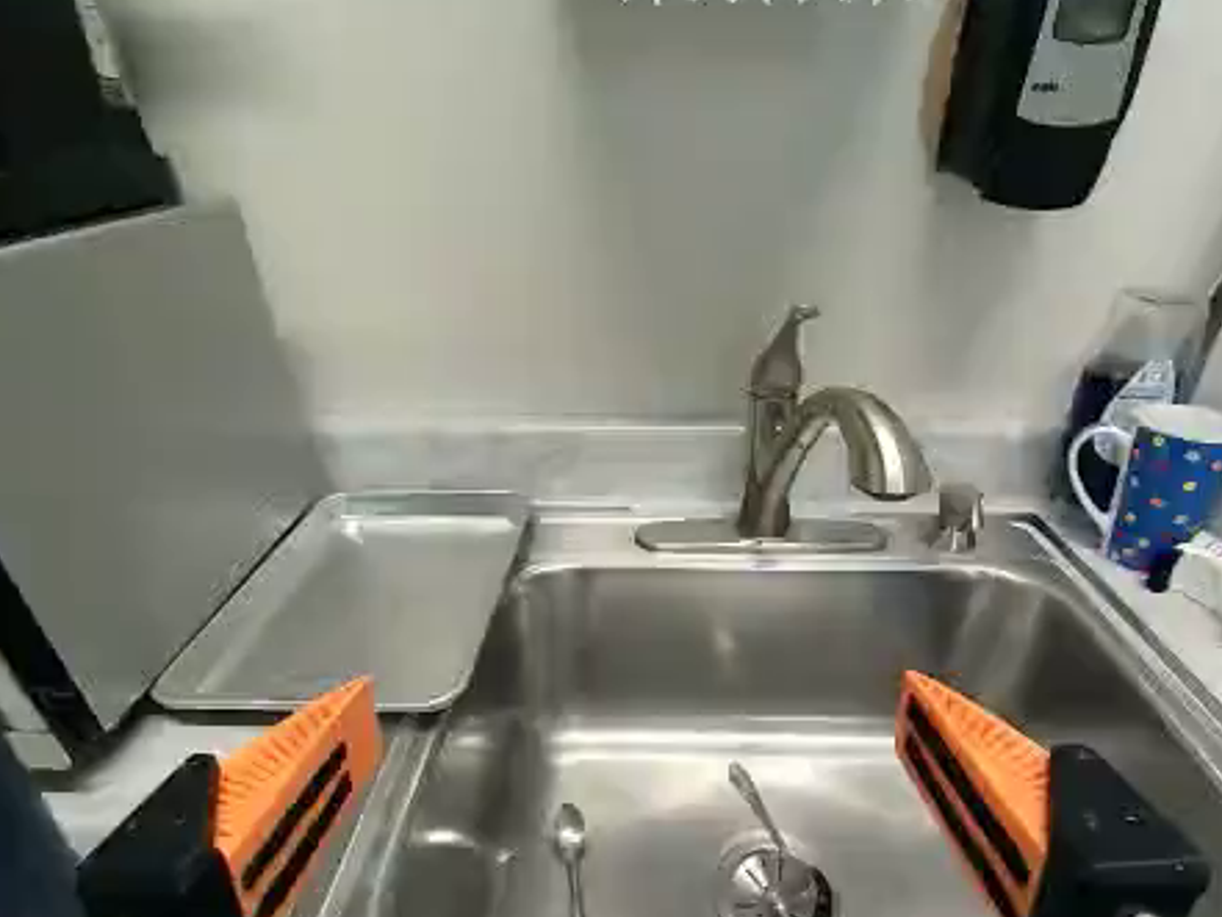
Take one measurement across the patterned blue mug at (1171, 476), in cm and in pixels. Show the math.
True size ≈ 11.8 cm
Opposite edges: (1138, 411), (1197, 528)
Size in pixels = √((1197 − 1138)² + (528 − 411)²) = 131 px
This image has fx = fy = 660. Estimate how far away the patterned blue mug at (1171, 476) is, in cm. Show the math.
Depth = focal length × true size ÷ size in pixels = 660 × 11.8 ÷ 131 = 59.5 cm
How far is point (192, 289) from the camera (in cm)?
51.8
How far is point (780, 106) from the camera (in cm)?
58.7
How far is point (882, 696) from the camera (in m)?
0.711
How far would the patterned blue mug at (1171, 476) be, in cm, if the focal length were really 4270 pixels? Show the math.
Depth = focal length × true size ÷ size in pixels = 4270 × 11.8 ÷ 131 = 384.6 cm
